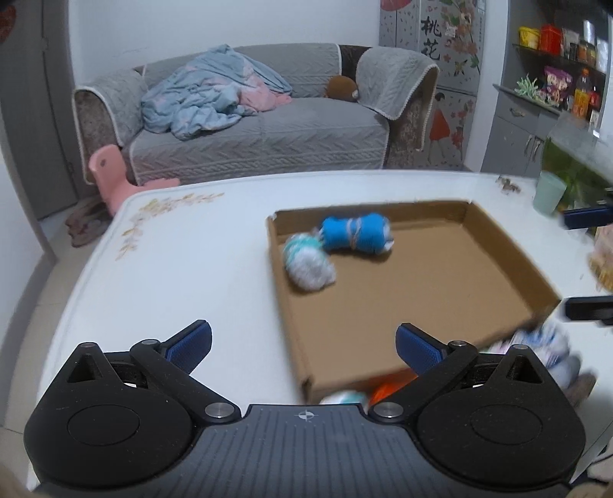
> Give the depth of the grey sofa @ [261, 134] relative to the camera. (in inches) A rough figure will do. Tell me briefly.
Depth: 43 inches.
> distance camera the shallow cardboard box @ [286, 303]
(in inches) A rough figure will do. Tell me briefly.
Approximately 10 inches.
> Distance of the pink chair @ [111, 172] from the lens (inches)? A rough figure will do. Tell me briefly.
Approximately 34 inches.
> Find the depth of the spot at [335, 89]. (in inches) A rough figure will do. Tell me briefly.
The spot at [335, 89] sits about 55 inches away.
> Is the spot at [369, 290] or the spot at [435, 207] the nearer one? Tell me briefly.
The spot at [369, 290] is closer to the camera.
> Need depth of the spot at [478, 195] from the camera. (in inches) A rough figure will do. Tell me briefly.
Looks like 21 inches.
